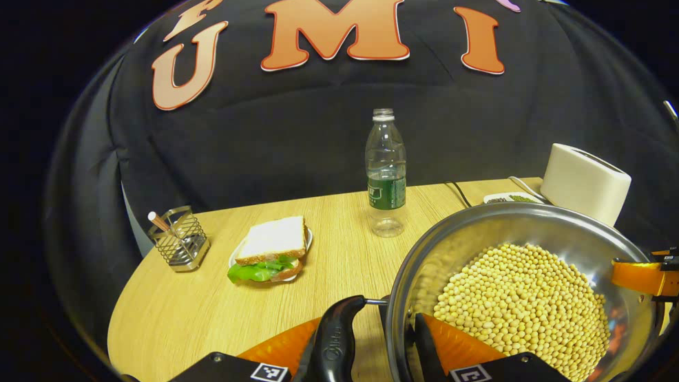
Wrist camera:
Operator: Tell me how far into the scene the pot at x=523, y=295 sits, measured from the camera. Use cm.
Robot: Around 12.3 cm
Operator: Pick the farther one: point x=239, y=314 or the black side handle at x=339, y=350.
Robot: Point x=239, y=314
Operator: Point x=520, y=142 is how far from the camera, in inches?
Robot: Around 20.9 in
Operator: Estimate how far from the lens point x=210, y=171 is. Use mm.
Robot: Around 623 mm
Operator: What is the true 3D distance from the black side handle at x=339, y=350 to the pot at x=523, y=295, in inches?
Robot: Around 6.8 in
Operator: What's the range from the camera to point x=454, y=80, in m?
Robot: Around 0.463 m
